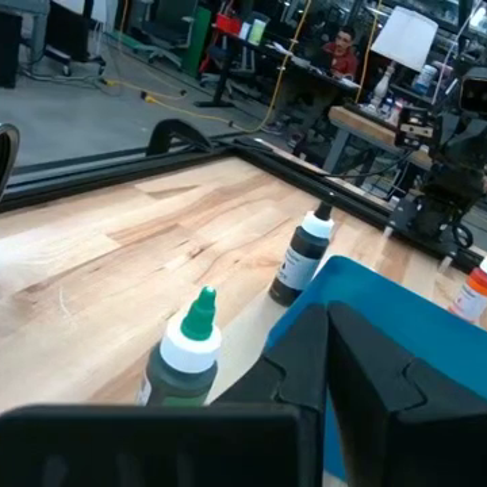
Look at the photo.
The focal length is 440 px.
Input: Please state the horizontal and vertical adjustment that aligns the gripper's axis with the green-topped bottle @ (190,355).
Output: Left: 5.6 cm and down: 6.0 cm.
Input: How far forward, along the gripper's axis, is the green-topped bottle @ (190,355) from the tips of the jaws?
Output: About 7.7 cm.
